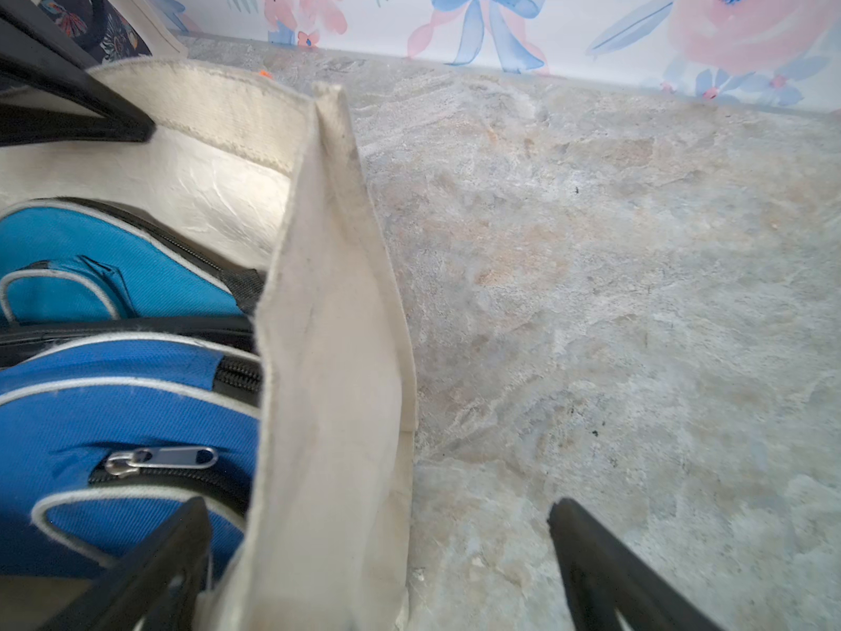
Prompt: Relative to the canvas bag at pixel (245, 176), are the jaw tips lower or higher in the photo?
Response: Lower

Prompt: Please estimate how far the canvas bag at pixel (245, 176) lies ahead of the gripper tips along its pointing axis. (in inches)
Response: 4.0 inches

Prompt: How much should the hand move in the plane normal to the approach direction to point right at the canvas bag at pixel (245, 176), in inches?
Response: Left by 2.6 inches, then up by 2.7 inches

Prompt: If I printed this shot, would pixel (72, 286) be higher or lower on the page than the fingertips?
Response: Higher

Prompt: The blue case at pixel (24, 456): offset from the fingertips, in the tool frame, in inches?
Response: Left by 5.8 inches, then down by 0.9 inches, then forward by 1.6 inches

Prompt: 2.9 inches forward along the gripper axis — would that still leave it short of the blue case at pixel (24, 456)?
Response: Nope

